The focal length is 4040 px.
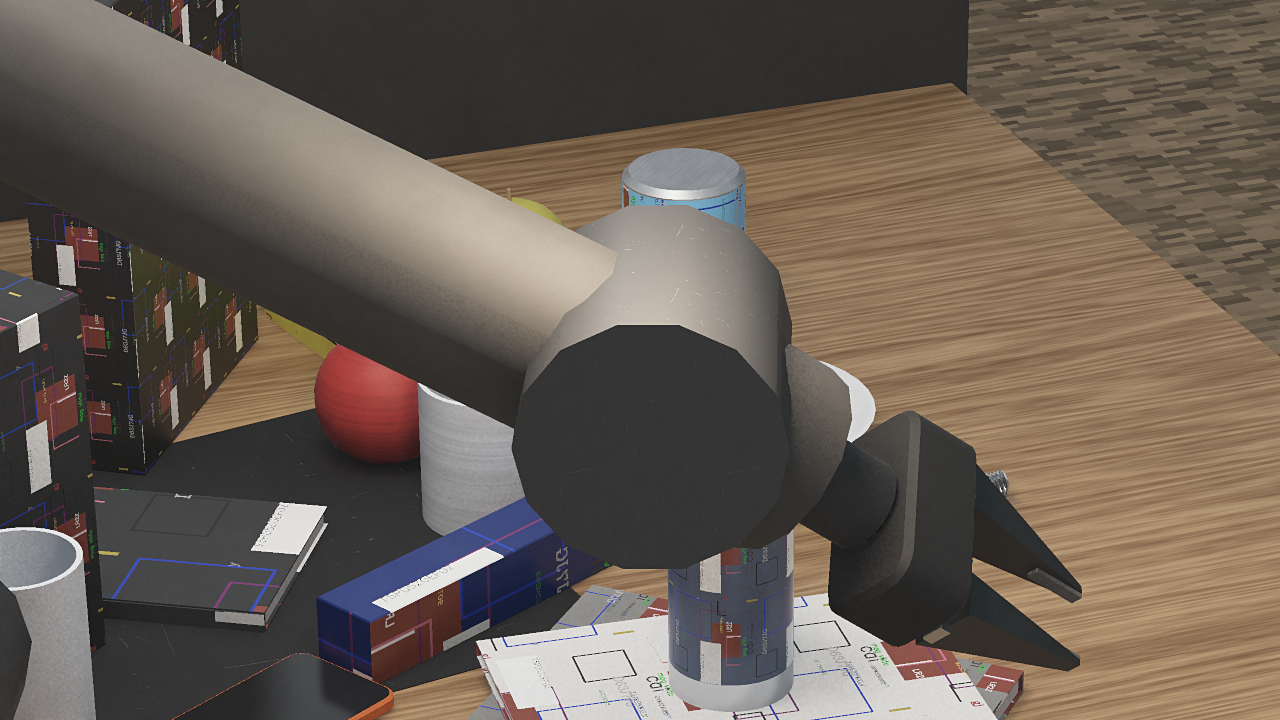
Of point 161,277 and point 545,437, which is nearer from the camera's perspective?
point 545,437

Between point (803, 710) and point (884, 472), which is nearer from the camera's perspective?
point (884, 472)

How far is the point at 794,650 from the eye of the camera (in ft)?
6.748

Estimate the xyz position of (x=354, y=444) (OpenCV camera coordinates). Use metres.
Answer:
(-0.160, 0.047, 2.272)

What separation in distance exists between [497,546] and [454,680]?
8.5cm

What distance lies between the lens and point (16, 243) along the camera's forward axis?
8.508 feet

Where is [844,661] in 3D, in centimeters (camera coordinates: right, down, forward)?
(10.4, 15.3, 204.6)

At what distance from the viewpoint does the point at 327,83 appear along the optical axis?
8.743ft

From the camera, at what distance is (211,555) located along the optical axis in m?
2.179

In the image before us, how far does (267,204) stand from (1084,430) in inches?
32.79

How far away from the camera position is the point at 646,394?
5.201ft

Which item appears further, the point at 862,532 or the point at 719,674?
the point at 719,674

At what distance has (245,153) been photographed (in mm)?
1613

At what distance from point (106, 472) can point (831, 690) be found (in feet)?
1.625

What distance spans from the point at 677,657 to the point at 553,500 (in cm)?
41.3

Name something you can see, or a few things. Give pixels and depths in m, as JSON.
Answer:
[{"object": "box", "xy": [447, 592], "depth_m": 2.092}]

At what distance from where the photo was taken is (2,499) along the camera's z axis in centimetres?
201.9

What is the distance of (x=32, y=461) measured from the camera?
203.1cm
